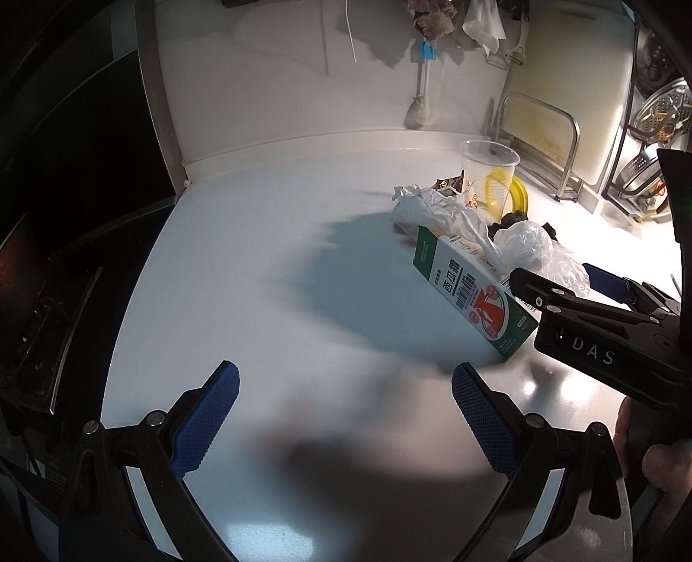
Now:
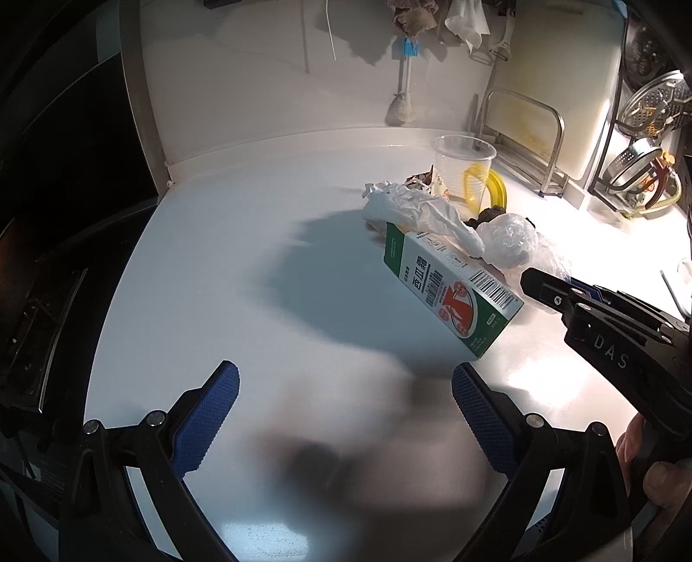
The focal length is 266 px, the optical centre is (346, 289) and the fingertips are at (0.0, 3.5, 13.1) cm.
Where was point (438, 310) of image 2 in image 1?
[468, 313]
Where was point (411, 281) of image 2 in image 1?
[442, 284]
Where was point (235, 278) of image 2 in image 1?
[254, 279]
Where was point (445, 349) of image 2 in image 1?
[474, 351]
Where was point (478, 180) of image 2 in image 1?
[501, 185]
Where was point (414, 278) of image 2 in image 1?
[446, 281]
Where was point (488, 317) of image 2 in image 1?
[518, 320]
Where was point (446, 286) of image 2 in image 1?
[478, 289]
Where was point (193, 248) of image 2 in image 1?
[214, 249]
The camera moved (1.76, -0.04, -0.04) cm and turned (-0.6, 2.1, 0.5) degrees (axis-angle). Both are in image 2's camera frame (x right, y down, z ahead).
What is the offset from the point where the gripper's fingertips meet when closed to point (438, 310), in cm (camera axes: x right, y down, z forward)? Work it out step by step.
Same point in image 1: (468, 313)
Lens distortion: too large to triangulate
Estimated depth ≈ 19.8 cm
Right of the camera ≈ 7.2 cm
Down from the camera ≈ 1.6 cm
From the fingertips = (right, down, depth) - fingertips = (7.2, 1.6, 19.8) - (0.0, 3.5, 13.1) = (7.2, -1.9, 6.7) cm
Would closing now pinch that exact spot? no
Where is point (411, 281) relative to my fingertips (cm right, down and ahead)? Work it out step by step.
Same point in image 1: (442, 284)
Lens distortion: too large to triangulate
Estimated depth ≈ 21.4 cm
Right of the camera ≈ 5.4 cm
Down from the camera ≈ -0.7 cm
From the fingertips = (right, down, depth) - fingertips = (5.4, -0.7, 21.4) - (0.0, 3.5, 13.1) = (5.4, -4.2, 8.3) cm
Would closing now pinch that exact spot? no
